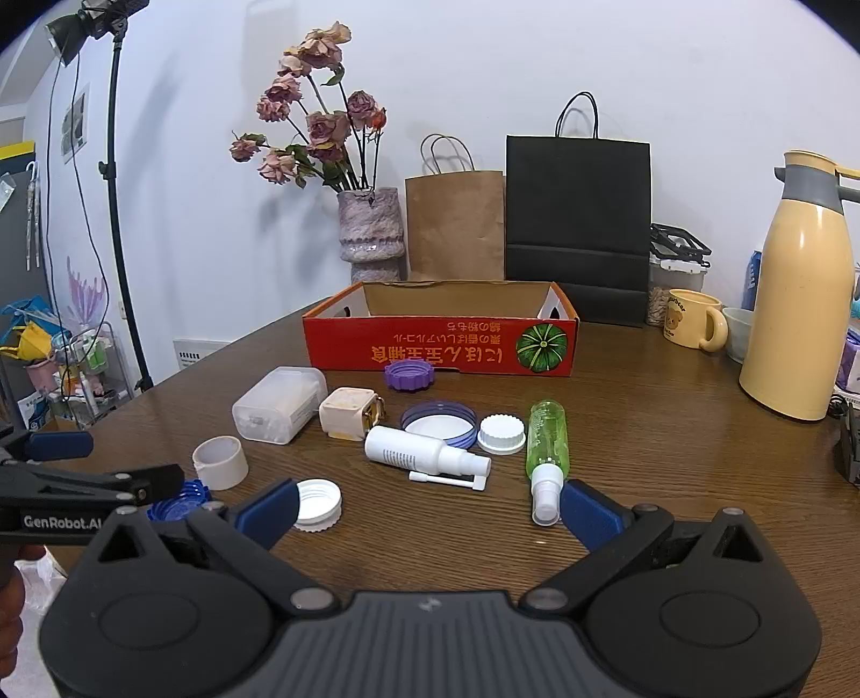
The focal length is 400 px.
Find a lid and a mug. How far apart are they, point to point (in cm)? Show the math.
Lid: pixel (407, 374), depth ≈ 43.1 cm
Mug: pixel (688, 308), depth ≈ 52.1 cm
Gap in the image plane ≈ 43.9 cm
Depth gap = 52.1 − 43.1 = 9.0 cm
Distance = √(gap in the image plane² + depth gap²) = √(43.9² + 9.0²) = 44.8 cm
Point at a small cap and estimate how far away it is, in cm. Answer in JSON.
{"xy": [503, 432], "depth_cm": 32.6}
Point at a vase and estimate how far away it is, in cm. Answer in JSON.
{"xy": [371, 224], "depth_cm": 72.3}
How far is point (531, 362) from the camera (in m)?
0.453
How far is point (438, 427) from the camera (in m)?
0.362
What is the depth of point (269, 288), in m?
1.019
